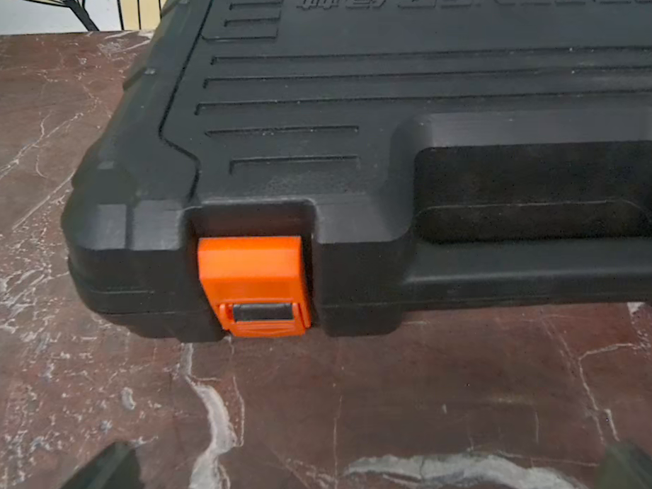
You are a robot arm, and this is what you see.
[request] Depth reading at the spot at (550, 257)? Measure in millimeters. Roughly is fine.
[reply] ~177 millimetres
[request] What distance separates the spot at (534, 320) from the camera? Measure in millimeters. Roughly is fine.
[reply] ~220 millimetres
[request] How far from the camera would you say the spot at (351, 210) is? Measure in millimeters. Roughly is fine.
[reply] ~166 millimetres
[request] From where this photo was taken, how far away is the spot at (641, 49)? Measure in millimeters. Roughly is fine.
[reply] ~211 millimetres
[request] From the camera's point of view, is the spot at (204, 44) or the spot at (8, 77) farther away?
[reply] The spot at (8, 77)
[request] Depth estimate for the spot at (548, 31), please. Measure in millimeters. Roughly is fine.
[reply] ~223 millimetres
